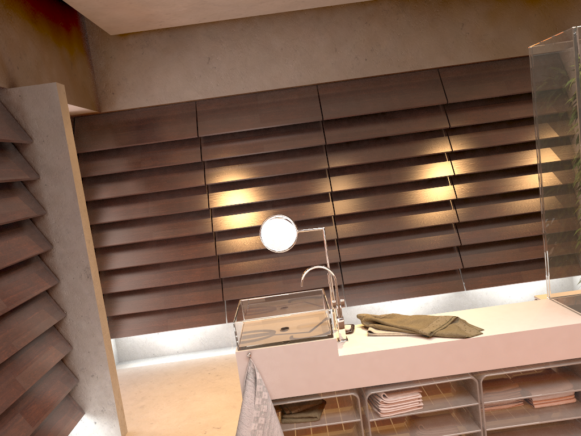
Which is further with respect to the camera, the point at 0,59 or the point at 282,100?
the point at 282,100

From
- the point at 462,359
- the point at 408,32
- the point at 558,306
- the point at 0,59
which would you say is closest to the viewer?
the point at 462,359

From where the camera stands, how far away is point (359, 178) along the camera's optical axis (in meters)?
4.02

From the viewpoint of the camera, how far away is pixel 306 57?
12.9ft

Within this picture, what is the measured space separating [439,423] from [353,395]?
448 millimetres

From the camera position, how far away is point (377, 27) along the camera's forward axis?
3924mm

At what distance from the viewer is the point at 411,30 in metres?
3.93

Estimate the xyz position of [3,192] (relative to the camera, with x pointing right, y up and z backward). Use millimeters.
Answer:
(-1387, 122, -2428)

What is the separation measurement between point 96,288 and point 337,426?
4.85 ft

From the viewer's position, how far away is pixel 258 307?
2.43m

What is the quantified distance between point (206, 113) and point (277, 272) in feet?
4.60

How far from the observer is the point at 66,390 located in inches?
104

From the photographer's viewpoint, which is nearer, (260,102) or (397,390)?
(397,390)

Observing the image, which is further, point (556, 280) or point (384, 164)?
point (384, 164)

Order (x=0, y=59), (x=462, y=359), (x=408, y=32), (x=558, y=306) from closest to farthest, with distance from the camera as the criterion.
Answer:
(x=462, y=359), (x=558, y=306), (x=0, y=59), (x=408, y=32)

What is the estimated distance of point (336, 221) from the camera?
409 cm

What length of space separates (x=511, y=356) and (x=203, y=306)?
262 cm

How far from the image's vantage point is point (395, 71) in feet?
13.0

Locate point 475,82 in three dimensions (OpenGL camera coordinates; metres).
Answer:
(1.47, 1.07, -3.98)

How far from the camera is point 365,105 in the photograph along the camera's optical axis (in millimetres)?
3946

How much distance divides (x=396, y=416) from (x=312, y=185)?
2.19 metres

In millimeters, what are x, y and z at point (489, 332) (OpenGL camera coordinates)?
(846, -489, -2140)

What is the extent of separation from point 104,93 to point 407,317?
2941 mm
